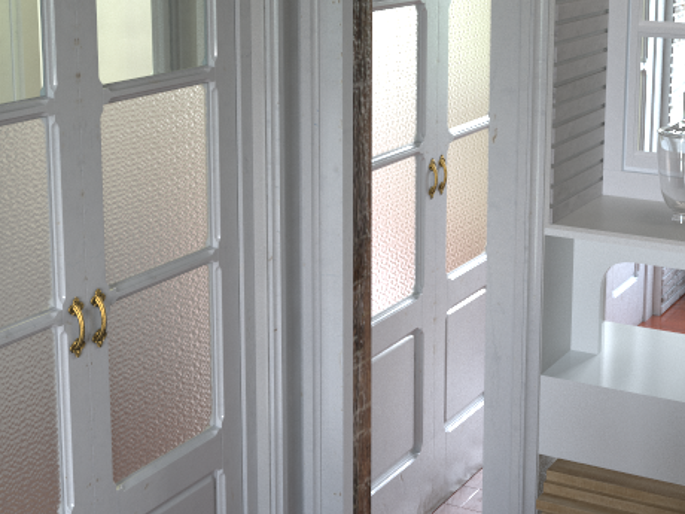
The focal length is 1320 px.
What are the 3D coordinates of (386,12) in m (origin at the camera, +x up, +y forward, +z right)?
(0.67, 3.57, 0.12)

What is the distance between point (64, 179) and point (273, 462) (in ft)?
3.36

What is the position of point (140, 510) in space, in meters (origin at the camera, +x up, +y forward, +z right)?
(-0.54, 2.91, -0.43)

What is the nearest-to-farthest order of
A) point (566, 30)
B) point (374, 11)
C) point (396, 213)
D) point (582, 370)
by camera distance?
point (566, 30) < point (582, 370) < point (374, 11) < point (396, 213)

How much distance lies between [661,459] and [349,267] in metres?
0.86

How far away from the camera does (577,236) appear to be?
2.86 meters

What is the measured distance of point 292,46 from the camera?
10.1 ft

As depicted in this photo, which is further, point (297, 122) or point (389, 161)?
point (389, 161)

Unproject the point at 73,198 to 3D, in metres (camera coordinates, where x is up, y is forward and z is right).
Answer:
(0.11, 2.57, -0.52)

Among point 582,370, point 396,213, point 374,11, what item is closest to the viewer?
point 582,370

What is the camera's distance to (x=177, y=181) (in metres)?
2.87

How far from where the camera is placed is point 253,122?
3.04 meters

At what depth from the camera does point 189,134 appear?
9.46 feet

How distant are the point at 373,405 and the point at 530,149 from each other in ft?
3.96

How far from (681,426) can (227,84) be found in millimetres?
1243

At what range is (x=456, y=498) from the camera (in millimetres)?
4326

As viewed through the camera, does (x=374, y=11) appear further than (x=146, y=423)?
Yes

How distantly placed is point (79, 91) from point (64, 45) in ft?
0.33

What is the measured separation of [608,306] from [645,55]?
260 cm

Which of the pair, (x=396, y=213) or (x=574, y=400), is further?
(x=396, y=213)

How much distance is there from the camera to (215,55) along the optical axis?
290 cm

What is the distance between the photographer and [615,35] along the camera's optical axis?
3.03 metres

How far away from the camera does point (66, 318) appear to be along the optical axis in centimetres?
261
